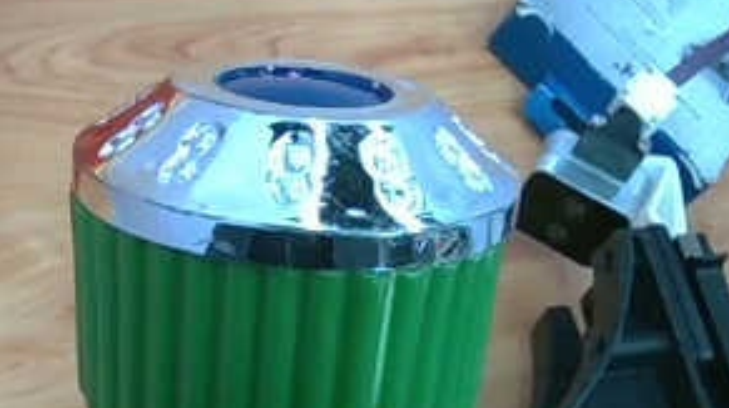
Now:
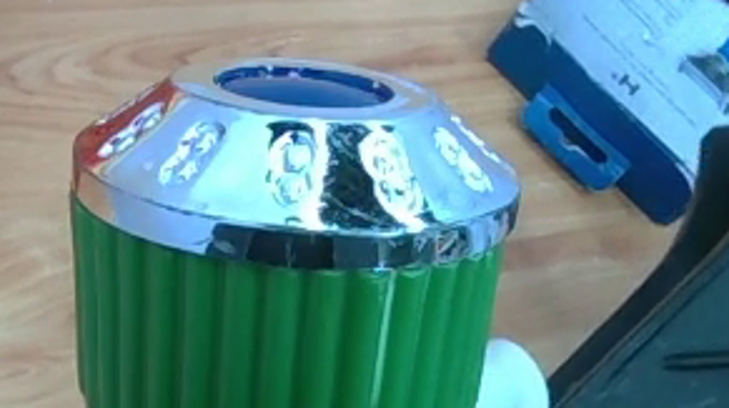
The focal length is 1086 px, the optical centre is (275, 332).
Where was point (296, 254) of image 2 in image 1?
moved
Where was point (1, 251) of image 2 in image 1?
out of view
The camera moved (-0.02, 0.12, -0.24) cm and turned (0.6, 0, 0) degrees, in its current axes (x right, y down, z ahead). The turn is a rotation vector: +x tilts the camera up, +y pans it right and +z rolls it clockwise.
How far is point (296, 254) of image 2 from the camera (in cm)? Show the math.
Match in image 1: it moved, so can't triangulate
Depth ~ 7.7 cm
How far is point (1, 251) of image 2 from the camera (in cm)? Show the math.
Match in image 1: out of view, so can't triangulate
Depth ~ 37.4 cm
